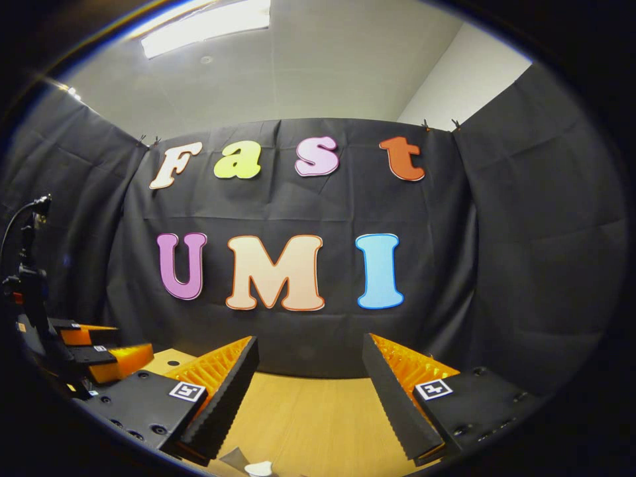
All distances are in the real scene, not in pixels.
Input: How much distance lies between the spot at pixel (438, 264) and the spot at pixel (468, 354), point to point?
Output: 508 millimeters
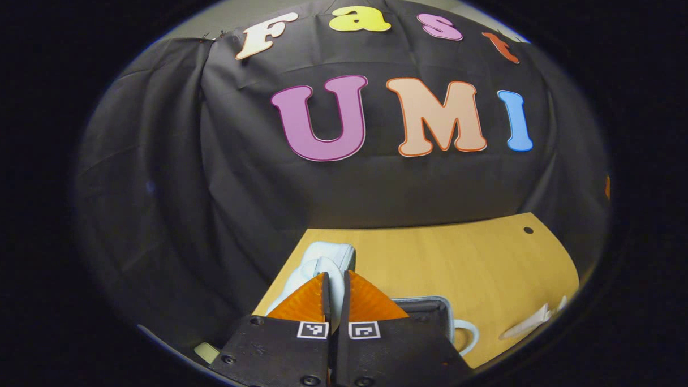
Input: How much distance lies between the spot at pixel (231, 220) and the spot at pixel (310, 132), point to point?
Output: 582 millimeters
